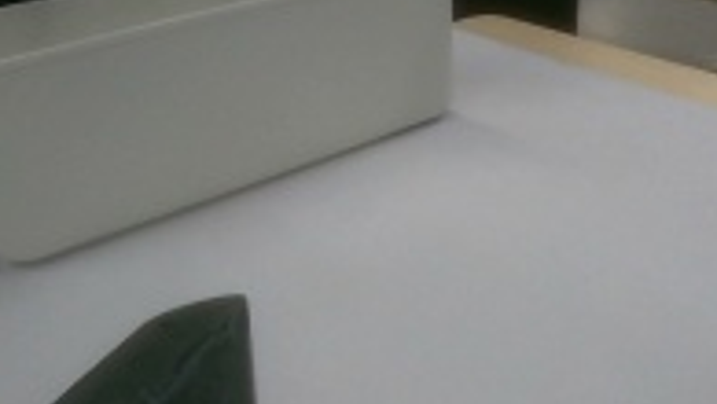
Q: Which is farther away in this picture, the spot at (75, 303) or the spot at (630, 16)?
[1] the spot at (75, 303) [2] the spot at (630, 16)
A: [2]
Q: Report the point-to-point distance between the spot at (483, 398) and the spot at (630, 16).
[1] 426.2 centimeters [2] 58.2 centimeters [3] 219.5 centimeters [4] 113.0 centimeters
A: [3]
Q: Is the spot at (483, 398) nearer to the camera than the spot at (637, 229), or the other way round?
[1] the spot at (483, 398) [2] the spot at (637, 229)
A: [1]
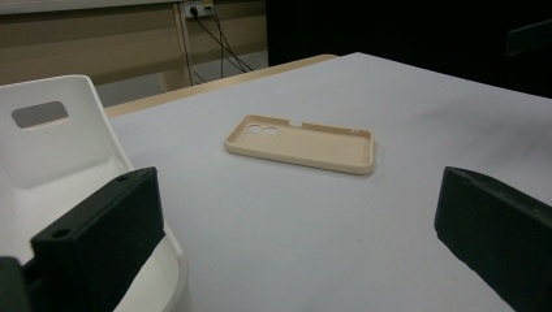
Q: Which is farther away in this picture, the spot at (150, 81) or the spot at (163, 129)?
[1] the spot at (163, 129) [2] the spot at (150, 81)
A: [2]
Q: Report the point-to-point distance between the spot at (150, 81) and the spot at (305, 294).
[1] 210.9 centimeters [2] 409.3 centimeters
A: [1]
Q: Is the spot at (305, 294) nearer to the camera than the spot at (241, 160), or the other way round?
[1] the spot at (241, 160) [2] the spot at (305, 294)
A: [2]
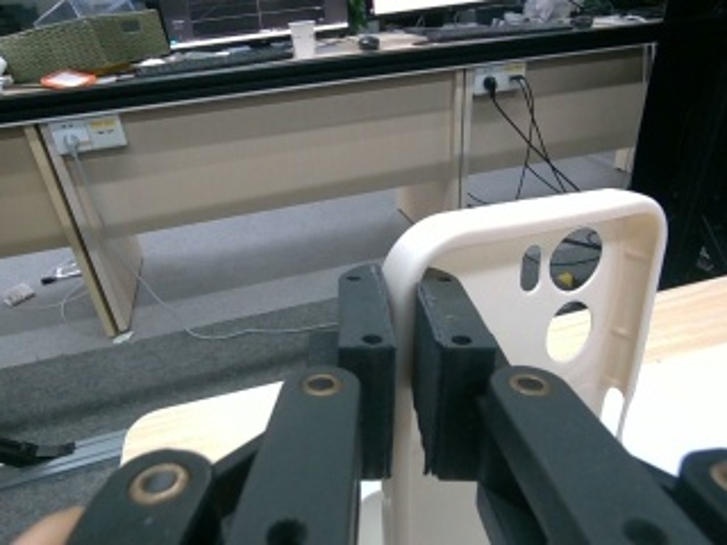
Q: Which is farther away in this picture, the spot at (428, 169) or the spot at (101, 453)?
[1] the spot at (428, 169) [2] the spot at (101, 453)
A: [1]
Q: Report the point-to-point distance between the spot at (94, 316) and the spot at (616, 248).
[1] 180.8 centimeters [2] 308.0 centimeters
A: [1]
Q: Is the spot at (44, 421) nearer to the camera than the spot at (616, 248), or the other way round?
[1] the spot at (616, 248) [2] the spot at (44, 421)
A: [1]
